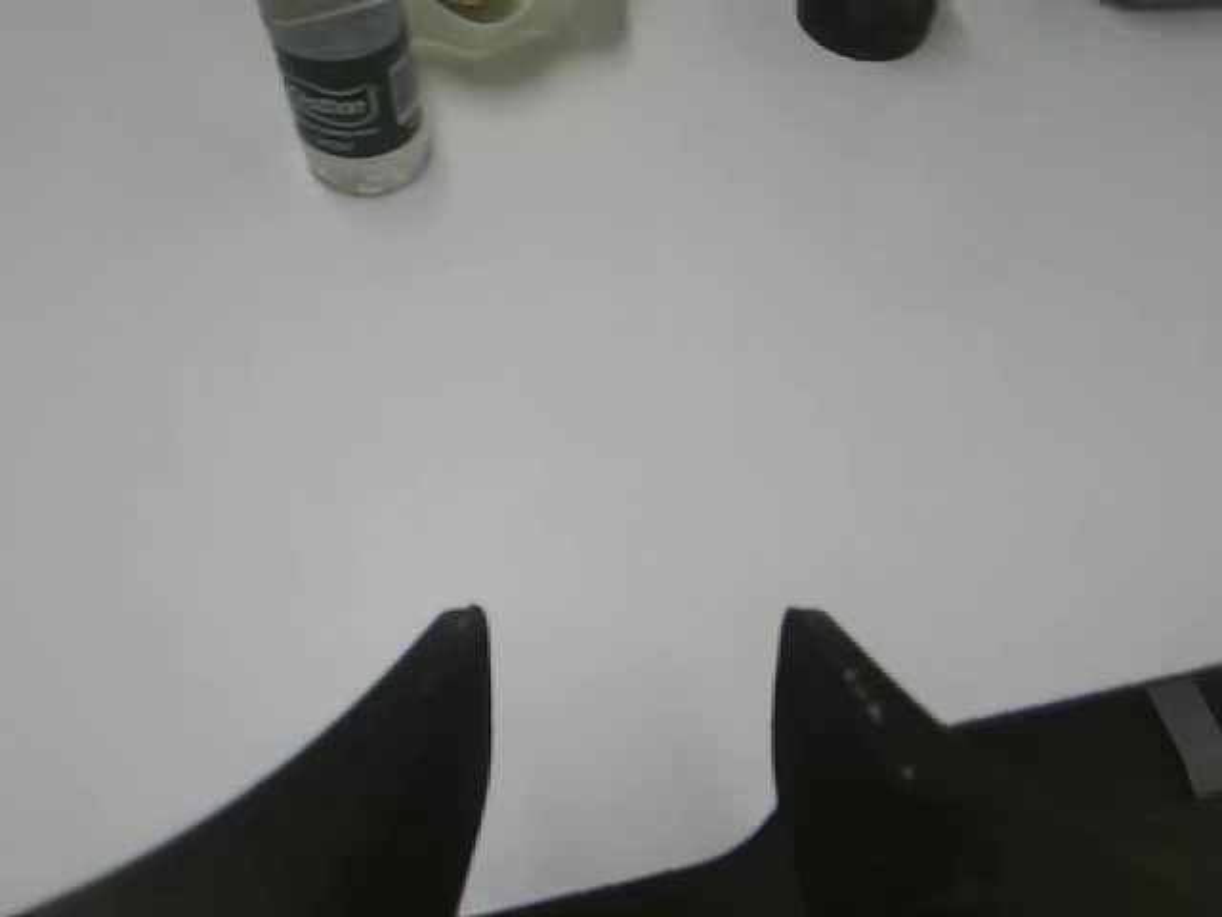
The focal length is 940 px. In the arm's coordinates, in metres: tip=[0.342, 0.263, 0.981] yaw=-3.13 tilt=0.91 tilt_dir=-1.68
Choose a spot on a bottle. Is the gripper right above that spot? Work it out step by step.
Bottle: pixel (340, 48)
Spot straight below the gripper: (524, 875)
Offset right in the picture ≈ -0.098 m
Offset up in the picture ≈ 0.301 m
Picture right, in the arm's axes = (cos(yaw), sin(yaw)) = (cos(-3.13), sin(-3.13)) = (-1.000, -0.012)
Picture up, in the arm's axes = (-sin(yaw), cos(yaw)) = (0.012, -1.000)
Move = offset right · picture right + offset up · picture up = -0.098 · (-1.000, -0.012) + 0.301 · (0.012, -1.000) = (0.102, -0.300) m
Goal = tip + move = (0.342, 0.263) + (0.102, -0.300) = (0.444, -0.037) m
Length of the move = √(0.102² + (-0.300)²) = 0.317 m
Lined up (within 0.02 m)? 0.317 ≥ 0.02, so no
